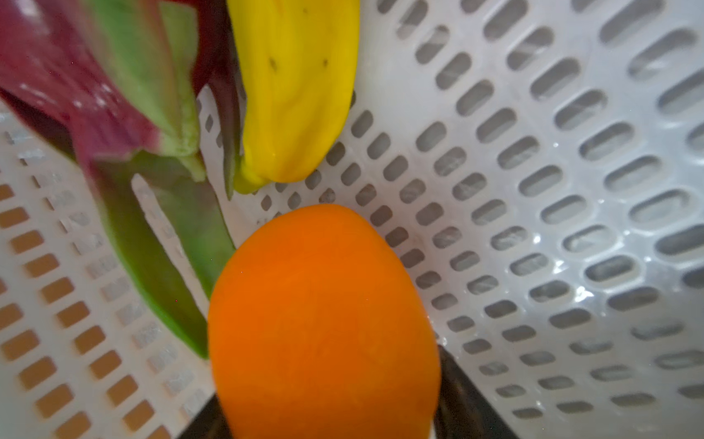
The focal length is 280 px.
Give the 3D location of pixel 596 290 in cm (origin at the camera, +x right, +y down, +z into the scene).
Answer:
(6.9, 1.8, 8.0)

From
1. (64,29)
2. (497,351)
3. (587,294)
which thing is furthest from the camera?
(497,351)

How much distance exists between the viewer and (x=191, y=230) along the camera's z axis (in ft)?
0.32

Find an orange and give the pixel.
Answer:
[321, 329]

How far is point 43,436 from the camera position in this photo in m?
0.09

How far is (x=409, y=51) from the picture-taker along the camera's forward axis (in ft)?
0.26

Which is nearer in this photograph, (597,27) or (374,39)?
(597,27)

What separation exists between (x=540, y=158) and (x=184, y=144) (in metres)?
0.10

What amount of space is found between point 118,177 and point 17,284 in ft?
0.19

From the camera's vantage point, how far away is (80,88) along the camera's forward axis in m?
0.07

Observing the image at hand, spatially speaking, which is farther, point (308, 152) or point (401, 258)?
point (401, 258)

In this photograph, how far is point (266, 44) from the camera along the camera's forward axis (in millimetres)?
66

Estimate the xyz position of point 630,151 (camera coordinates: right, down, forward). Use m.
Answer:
(0.065, -0.015, 0.066)

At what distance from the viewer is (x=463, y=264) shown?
97 millimetres

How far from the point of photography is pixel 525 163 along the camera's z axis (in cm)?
7.7

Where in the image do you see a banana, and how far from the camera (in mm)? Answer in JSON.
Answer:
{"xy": [295, 68], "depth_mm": 66}

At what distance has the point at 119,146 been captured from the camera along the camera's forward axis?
77 millimetres

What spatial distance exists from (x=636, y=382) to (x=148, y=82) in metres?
0.15

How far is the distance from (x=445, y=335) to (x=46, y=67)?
140mm
